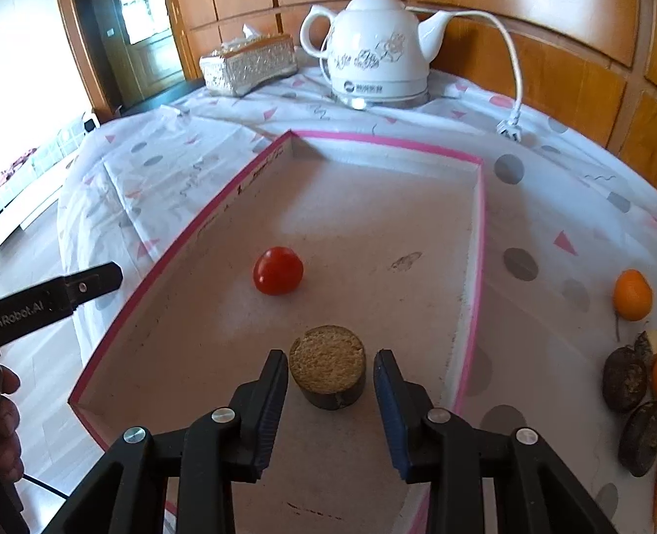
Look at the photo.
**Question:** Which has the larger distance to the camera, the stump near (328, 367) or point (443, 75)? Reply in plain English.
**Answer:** Point (443, 75) sits farther back.

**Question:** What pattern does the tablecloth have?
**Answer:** It is a pale cloth printed with grey dots, pink triangles and small squiggles.

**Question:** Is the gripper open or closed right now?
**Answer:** The gripper is open, with a gap between its two black jaws.

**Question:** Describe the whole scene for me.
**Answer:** A black gripper reaches over a shallow white tray with a pink rim, which holds a small red tomato-like fruit and a short dark cylinder with a rough brown top. The tray sits on a table with a patterned cloth, along with a white electric kettle, a silver tissue box and some orange and dark brown items at the right. Wooden panelling runs behind the table, and a doorway is visible at the upper left.

